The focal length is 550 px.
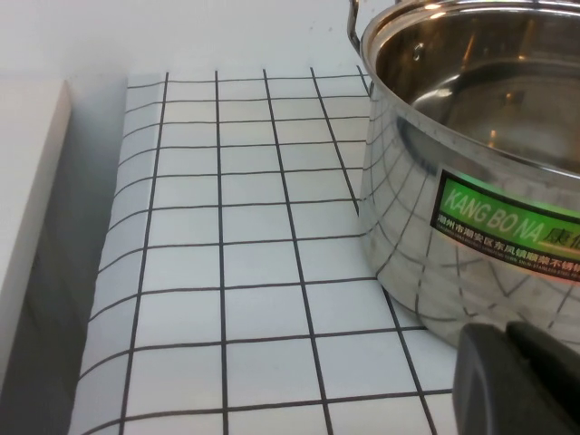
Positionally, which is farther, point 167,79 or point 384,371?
point 167,79

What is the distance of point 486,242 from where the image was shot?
250 millimetres

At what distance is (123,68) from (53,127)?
10.2cm

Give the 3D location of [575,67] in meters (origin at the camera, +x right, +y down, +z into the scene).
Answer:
(0.201, -0.110, 0.383)

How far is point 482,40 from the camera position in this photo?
1.266ft

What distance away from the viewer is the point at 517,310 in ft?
0.866

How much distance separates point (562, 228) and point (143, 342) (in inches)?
8.58

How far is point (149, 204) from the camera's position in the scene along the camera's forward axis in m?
0.403

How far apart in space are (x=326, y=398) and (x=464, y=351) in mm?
186

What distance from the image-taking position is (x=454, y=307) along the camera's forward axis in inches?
11.30

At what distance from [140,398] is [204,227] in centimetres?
13.6

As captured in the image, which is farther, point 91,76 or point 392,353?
point 91,76

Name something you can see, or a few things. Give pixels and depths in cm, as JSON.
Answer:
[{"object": "pale block", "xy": [27, 208], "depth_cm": 41.3}]

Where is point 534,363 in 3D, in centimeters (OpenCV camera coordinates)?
(4.2, 2.3, 9.3)

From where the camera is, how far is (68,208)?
662mm

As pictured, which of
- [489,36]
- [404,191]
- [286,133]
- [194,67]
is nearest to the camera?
[404,191]

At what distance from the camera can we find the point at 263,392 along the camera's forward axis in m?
0.283

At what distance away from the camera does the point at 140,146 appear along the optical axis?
46.6cm
